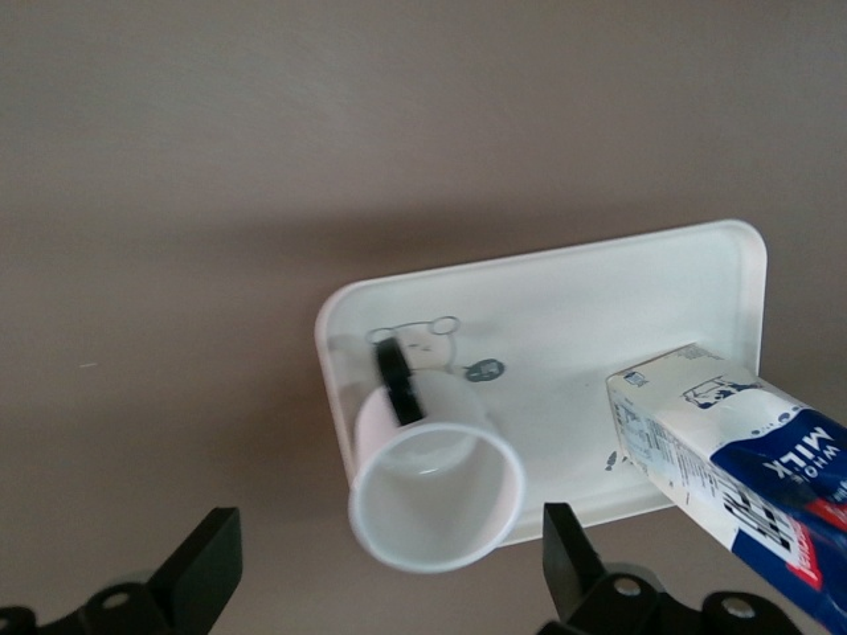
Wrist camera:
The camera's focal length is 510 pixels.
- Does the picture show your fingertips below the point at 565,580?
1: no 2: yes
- 1
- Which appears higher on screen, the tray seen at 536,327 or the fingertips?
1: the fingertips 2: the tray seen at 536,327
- 2
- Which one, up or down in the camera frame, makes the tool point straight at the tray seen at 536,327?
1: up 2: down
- 1
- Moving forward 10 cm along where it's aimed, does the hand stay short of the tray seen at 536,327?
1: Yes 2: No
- 1
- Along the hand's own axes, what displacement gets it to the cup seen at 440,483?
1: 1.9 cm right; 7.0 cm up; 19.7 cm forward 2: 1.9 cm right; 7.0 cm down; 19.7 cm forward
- 2
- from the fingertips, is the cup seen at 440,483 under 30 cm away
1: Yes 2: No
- 1
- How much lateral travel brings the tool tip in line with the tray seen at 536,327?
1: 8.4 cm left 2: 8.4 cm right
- 2
